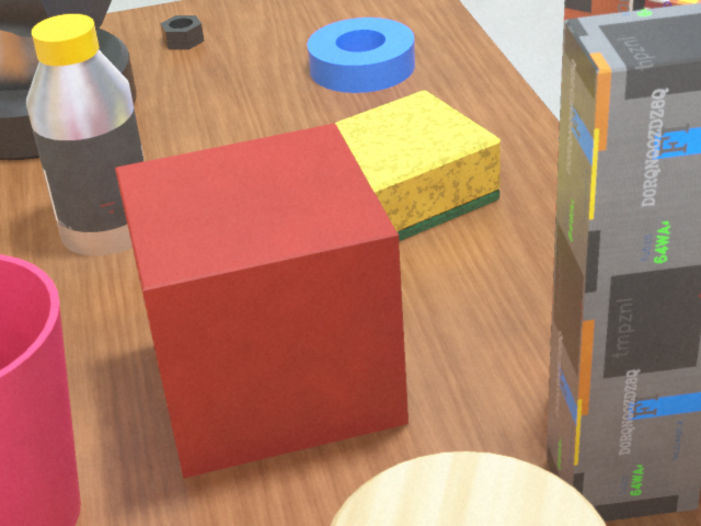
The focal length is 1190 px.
Input: what's the real distance the bottle at pixel (82, 134) to the spot at (307, 389)
A: 188 mm
B: 106 mm
Output: A: 188 mm
Input: what's the real distance the nut at pixel (182, 32) to the box at pixel (268, 296)
A: 666 mm
B: 1826 mm
C: 1103 mm
D: 403 mm
Output: D: 403 mm
Input: what's the real distance the spot at (116, 362) to the spot at (540, 23)
A: 1993 mm
B: 4124 mm
Output: A: 1993 mm
